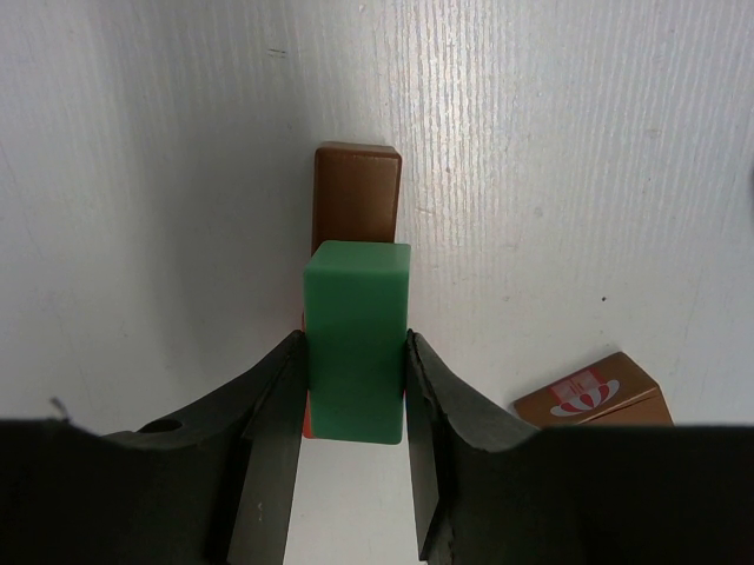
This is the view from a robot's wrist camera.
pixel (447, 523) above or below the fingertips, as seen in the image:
below
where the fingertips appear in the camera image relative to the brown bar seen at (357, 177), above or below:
below
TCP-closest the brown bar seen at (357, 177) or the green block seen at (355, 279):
the green block
